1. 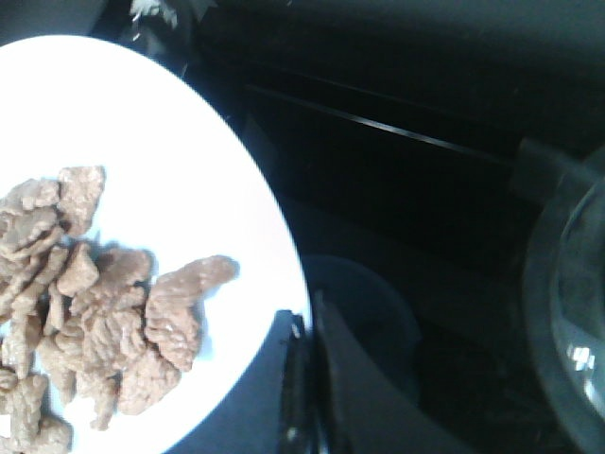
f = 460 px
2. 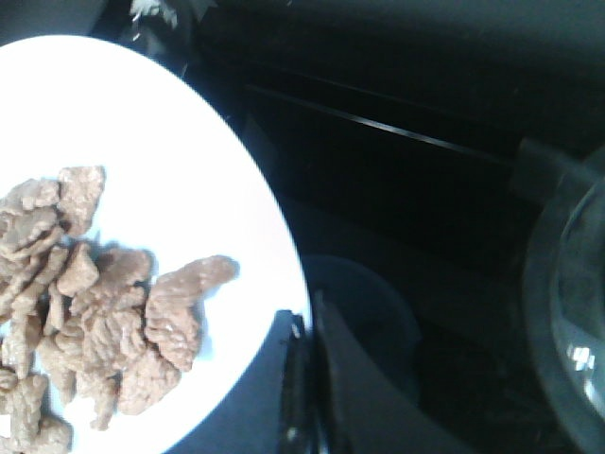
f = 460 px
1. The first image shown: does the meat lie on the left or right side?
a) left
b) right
a
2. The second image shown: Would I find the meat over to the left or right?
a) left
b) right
a
